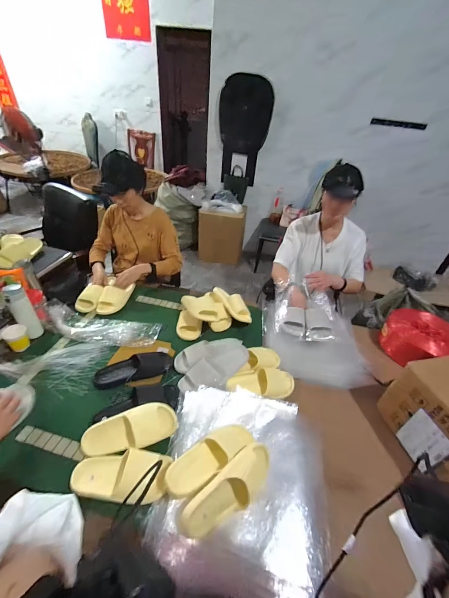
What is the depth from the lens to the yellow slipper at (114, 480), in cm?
65.4
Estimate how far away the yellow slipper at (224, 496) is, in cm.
61.7
